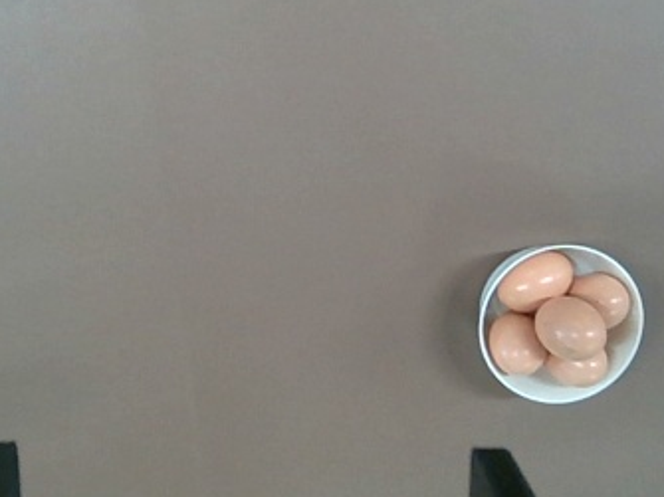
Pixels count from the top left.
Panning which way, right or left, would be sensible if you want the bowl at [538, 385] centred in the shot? right
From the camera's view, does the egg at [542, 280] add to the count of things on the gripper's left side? no
